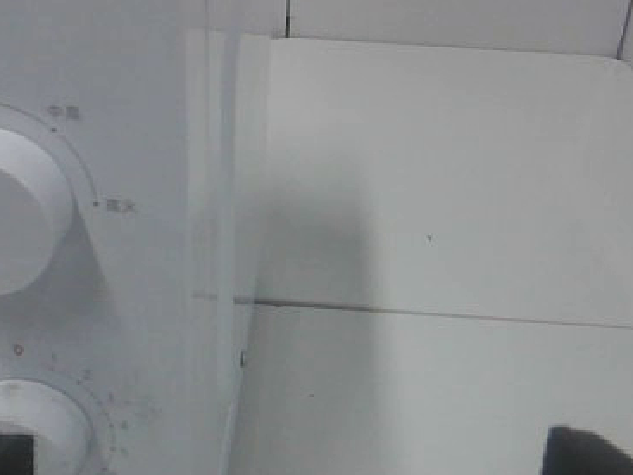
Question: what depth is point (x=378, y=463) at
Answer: 40.4 cm

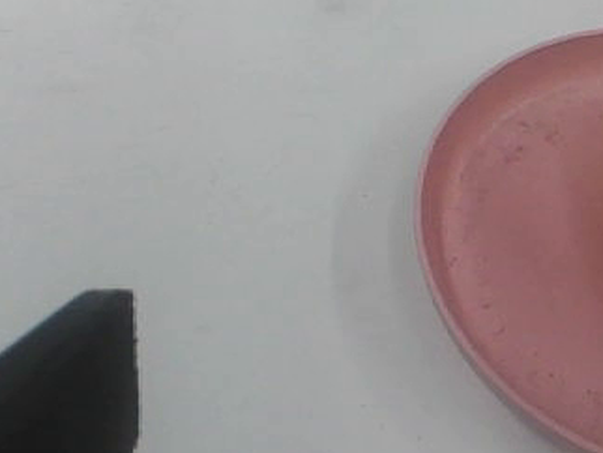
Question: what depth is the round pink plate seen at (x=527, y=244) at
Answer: 38.8 cm

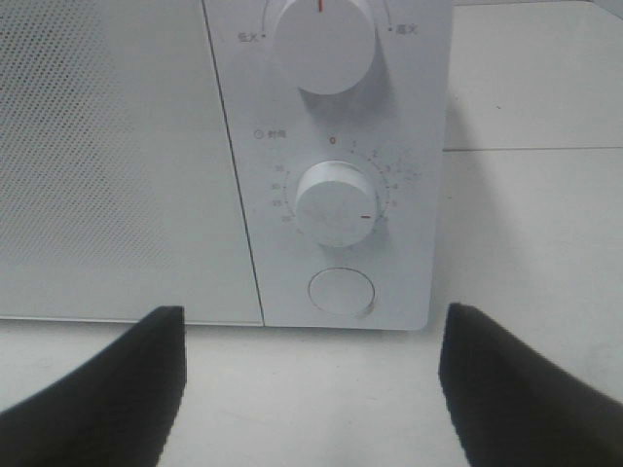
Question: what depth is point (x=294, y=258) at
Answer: 25.8 cm

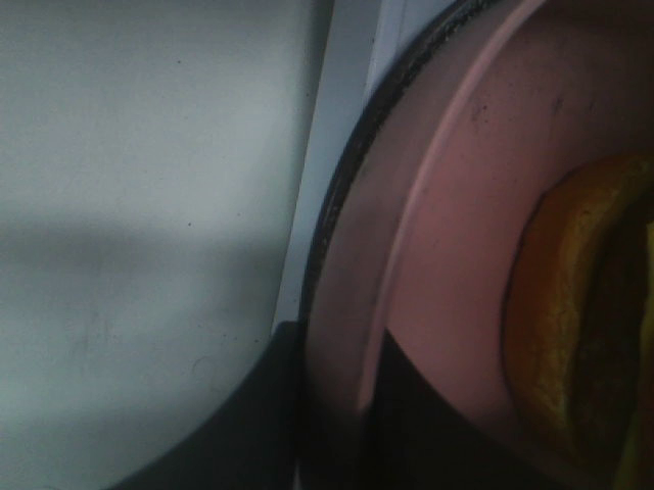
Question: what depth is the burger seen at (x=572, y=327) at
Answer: 14.2 cm

